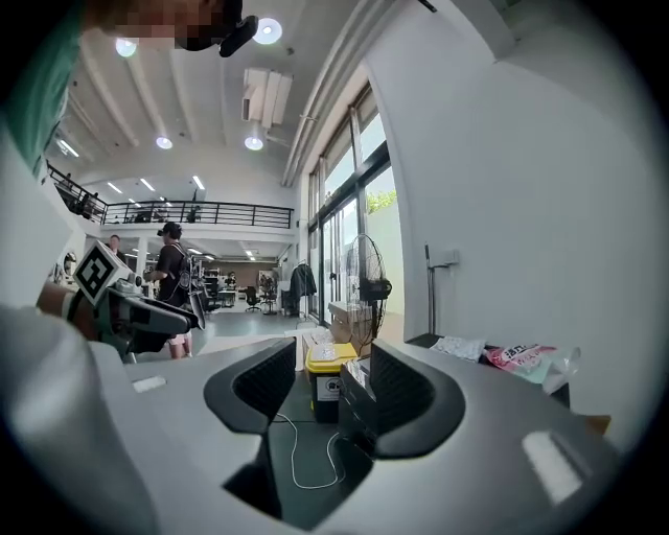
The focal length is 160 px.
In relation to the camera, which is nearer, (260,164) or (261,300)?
(260,164)

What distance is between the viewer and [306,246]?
4081 mm

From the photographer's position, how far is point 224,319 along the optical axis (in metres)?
3.62

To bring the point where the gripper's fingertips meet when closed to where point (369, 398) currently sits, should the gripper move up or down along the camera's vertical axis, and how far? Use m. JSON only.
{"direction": "down", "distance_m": 0.268}

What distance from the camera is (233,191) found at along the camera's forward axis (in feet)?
13.55

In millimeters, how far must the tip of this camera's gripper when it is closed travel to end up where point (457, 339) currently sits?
674

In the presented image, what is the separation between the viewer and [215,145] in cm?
379.3

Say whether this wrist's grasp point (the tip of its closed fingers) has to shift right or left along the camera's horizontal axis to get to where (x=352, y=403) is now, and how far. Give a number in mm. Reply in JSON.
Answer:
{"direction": "right", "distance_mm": 62}

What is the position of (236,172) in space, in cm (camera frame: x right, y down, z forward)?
(-303.5, -279.8, 413.3)

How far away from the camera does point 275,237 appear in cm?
457.5

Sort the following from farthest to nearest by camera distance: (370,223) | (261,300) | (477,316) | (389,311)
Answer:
(261,300) > (370,223) > (389,311) > (477,316)

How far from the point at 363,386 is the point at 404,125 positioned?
169.9 cm

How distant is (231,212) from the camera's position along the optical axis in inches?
163.65

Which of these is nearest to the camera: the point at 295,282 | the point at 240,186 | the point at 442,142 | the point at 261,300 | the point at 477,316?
the point at 477,316

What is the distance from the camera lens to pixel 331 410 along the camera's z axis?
0.85 meters

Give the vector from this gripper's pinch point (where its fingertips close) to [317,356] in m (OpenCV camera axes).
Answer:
(-0.110, 0.623, 0.922)

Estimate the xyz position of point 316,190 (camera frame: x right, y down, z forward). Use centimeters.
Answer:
(-44.8, -183.8, 385.7)

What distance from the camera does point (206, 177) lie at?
3.81m

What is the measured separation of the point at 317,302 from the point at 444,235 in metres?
3.12

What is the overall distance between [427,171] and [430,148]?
17.4 centimetres

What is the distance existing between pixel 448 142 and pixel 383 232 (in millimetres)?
1131

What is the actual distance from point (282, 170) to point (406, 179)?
4.84 meters

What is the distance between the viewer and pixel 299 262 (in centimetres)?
405.2

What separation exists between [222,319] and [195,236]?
2.50 metres

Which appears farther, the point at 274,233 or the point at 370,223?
the point at 274,233

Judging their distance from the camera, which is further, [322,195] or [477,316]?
[322,195]

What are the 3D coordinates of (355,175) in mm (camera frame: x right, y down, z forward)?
(322, -1260, 2111)
